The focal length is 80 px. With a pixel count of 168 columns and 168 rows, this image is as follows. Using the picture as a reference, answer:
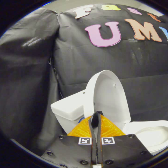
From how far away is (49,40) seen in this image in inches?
20.47

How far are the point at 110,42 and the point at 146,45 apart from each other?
311mm

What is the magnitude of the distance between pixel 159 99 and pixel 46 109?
961 millimetres

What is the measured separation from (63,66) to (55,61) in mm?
118

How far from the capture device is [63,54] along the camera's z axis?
0.646 metres

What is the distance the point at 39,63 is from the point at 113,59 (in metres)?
0.551

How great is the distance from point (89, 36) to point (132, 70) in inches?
19.66

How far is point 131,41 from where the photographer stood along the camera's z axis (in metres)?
0.433

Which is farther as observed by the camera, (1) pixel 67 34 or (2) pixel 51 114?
(1) pixel 67 34

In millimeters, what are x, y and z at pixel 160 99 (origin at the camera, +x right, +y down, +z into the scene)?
(695, 156, 429)

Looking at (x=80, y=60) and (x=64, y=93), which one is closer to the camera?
(x=80, y=60)

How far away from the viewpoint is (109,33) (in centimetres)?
48.9

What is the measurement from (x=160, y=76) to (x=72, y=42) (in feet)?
2.827

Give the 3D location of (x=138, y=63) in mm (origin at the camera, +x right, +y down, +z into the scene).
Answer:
(414, -192, 464)

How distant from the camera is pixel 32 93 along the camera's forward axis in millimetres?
389

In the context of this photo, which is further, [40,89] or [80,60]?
[80,60]

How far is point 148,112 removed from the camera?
48.5 centimetres

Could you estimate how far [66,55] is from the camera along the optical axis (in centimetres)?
64.1

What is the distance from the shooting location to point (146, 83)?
466 mm

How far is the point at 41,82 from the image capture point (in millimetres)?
479

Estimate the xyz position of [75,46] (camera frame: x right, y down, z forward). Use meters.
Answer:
(-0.095, -0.382, 0.613)
